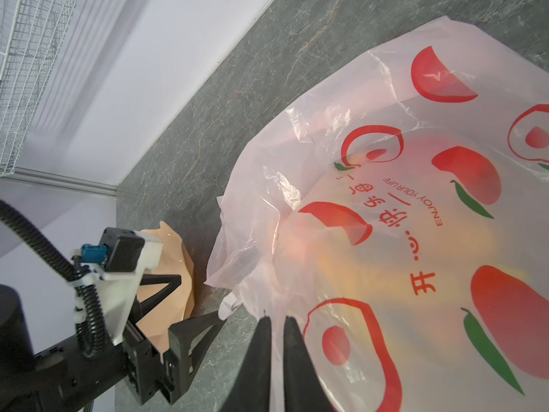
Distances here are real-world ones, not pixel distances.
the spot at pixel 90,120 / the spot at pixel 248,361 distance	77.9 centimeters
distance between the spot at pixel 147,97 and the spot at pixel 84,367	58.6 centimeters
camera range to the spot at pixel 190,170	54.9 centimeters
lens-to-spot at pixel 87,26 distance	45.0 centimeters
